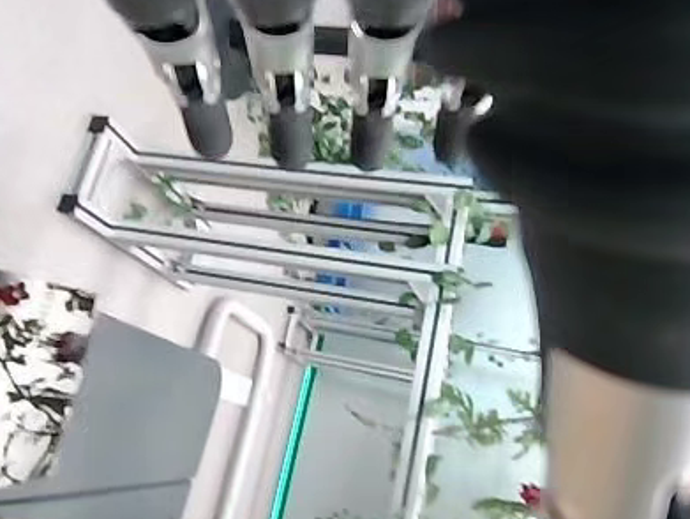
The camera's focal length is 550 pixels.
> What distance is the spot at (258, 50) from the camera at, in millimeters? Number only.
145
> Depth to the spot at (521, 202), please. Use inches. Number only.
2.8
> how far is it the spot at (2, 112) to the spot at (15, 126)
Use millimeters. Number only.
26
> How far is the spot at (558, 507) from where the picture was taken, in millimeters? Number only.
85
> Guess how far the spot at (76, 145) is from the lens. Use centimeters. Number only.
95.2
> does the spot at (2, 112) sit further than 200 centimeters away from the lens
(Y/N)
N
